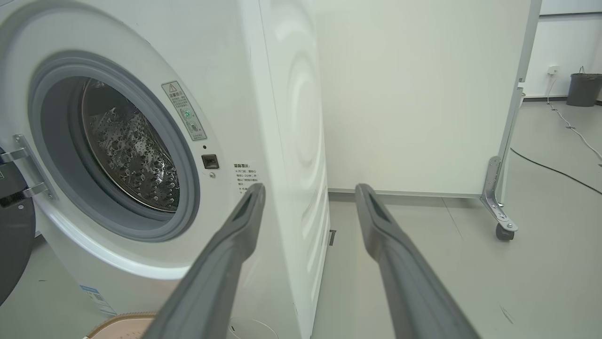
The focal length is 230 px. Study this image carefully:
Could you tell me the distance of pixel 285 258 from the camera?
1.164 feet

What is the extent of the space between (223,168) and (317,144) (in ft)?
1.066

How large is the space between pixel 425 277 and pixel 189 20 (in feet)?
1.000

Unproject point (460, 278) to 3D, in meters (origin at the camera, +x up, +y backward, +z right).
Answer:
(-0.258, -0.632, 0.457)

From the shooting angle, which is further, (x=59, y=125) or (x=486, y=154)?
(x=486, y=154)

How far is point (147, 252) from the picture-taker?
0.458m

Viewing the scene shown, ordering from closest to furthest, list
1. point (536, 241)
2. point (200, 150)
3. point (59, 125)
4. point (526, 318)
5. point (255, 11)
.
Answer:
1. point (255, 11)
2. point (200, 150)
3. point (59, 125)
4. point (526, 318)
5. point (536, 241)

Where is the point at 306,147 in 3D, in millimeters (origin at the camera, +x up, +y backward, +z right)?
(83, -478, 18)

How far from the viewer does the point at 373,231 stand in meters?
0.085

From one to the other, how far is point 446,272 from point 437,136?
44.9 centimetres

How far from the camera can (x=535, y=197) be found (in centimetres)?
91.3

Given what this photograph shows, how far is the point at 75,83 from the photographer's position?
1.235ft

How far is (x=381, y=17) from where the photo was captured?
68.4 centimetres

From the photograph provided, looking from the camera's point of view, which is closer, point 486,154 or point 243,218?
point 243,218

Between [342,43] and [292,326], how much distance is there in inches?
31.87

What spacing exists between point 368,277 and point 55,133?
2.601 ft

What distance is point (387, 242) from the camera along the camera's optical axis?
7.7cm

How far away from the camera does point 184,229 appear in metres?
0.402

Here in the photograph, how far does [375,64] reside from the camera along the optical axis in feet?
2.438

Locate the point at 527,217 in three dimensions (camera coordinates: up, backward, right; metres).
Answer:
(-0.111, -0.811, 0.849)

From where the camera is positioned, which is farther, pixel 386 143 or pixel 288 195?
pixel 386 143

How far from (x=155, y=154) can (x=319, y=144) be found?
1.702 ft

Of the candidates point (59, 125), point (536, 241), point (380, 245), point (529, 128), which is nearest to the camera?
point (380, 245)
